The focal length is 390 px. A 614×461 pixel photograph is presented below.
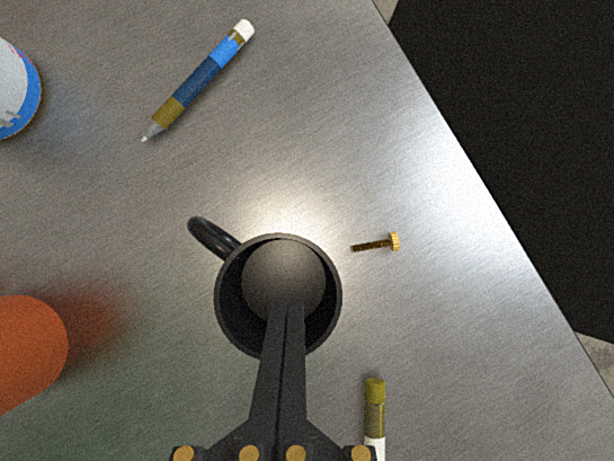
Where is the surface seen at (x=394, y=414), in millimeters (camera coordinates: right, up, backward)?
(65, -136, -289)

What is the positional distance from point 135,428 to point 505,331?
28.0 cm

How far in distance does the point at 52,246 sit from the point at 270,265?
0.16m

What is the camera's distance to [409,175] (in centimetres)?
29.5

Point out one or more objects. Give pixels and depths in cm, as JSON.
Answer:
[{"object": "mug", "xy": [268, 283], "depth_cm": 28.6}, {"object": "bolt", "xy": [379, 244], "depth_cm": 28.3}, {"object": "marker", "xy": [375, 420], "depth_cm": 27.4}]

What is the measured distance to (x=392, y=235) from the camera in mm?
281

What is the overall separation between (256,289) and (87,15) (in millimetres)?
240

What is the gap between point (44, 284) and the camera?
0.28 metres

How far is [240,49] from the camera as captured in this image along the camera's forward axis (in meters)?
0.29

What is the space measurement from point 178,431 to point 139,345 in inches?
2.65

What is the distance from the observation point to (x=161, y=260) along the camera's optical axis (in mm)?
288

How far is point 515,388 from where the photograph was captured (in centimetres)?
29.2

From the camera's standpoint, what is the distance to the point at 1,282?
285 millimetres

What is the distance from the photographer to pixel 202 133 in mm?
292

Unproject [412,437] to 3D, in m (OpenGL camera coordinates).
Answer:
(0.079, -0.153, -0.289)
